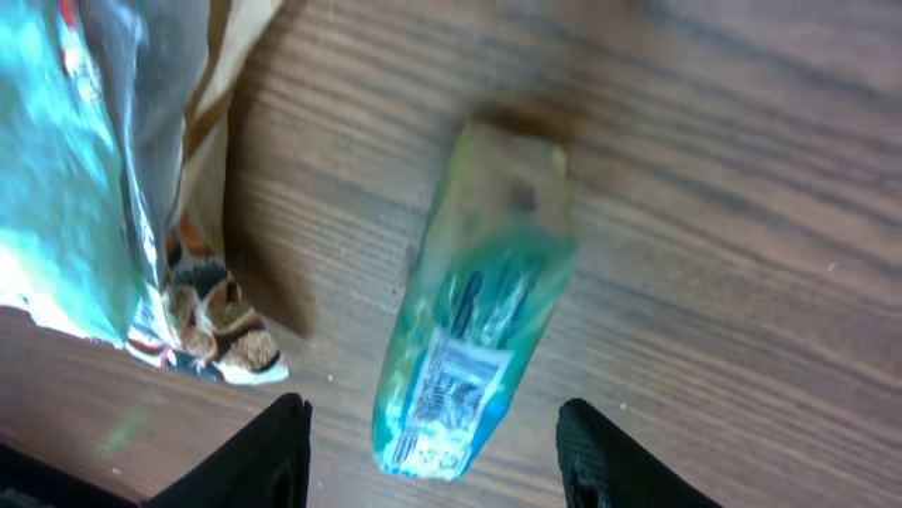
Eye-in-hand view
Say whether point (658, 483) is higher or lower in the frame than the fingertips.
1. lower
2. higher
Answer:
1. lower
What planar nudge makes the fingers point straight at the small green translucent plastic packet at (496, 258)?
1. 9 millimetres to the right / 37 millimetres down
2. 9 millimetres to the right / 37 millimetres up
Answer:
2. 9 millimetres to the right / 37 millimetres up
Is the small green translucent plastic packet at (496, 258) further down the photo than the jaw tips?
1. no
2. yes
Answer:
1. no
